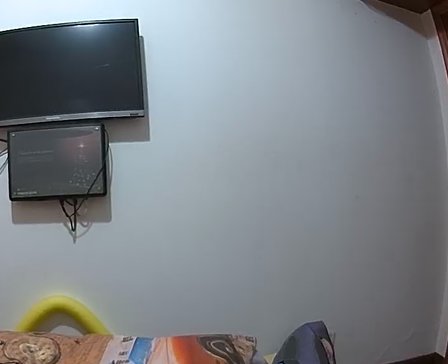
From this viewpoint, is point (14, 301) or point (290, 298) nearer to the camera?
point (14, 301)

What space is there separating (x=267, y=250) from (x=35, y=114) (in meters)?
1.115

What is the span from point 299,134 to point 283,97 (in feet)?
0.584

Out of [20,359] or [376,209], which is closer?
[20,359]

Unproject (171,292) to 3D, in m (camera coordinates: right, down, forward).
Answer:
(-0.212, 0.456, 1.556)

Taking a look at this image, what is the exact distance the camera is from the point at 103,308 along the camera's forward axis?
1.477m

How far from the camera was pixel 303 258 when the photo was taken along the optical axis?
172.4cm

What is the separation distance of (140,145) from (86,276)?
0.578 m

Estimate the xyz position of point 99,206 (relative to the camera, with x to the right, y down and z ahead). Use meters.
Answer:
(-0.494, 0.095, 1.501)

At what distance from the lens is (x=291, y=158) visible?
5.679ft

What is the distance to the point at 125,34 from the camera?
1.499 meters

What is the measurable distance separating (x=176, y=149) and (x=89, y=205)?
1.382 feet

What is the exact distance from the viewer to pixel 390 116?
6.267 ft

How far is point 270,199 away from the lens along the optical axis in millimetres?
1691

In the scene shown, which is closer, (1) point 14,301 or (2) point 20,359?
(2) point 20,359

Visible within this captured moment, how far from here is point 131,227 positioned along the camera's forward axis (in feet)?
5.013

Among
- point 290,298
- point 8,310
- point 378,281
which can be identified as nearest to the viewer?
point 8,310

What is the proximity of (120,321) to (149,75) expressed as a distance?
1.045 metres

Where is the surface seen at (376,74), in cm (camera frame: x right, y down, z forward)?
(83.7, -58.1, 190.6)

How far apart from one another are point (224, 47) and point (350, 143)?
729mm

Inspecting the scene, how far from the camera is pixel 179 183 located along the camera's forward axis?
5.216 feet

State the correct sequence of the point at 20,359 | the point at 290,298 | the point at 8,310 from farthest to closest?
1. the point at 290,298
2. the point at 8,310
3. the point at 20,359

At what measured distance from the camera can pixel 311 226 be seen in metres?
1.741
